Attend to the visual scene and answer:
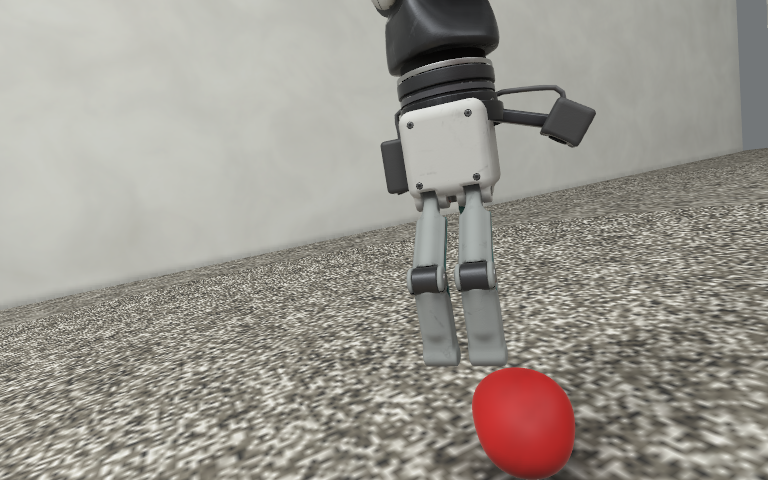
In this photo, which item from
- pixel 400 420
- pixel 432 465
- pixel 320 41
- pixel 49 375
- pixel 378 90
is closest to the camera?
pixel 432 465

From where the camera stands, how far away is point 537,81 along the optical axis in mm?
2733

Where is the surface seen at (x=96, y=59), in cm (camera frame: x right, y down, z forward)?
(-117.2, -73.6, 169.6)

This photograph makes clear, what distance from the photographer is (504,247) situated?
1227 mm

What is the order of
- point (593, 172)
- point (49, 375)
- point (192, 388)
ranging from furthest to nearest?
point (593, 172) → point (49, 375) → point (192, 388)

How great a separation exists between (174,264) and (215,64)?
36.33 inches

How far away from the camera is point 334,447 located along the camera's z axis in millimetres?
402

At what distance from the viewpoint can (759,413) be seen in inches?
13.91

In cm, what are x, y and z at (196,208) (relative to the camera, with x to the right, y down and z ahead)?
(-85.0, -14.3, 188.6)

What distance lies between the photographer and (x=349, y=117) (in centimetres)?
218.0

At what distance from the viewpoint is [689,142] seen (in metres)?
3.50

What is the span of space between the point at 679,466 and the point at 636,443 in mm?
34

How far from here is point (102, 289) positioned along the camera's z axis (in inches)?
67.37

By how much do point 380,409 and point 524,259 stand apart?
27.36 inches

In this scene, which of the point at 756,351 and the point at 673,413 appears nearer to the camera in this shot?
the point at 673,413

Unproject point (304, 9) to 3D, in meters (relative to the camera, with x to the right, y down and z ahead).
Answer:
(-0.392, -1.136, 2.050)

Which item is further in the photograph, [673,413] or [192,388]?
[192,388]

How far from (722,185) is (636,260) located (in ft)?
4.38

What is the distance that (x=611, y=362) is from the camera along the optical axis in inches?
18.74

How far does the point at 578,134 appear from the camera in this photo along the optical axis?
0.24m

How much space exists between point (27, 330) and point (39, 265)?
2.084 ft

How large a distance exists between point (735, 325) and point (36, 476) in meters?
0.82

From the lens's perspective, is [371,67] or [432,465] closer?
[432,465]
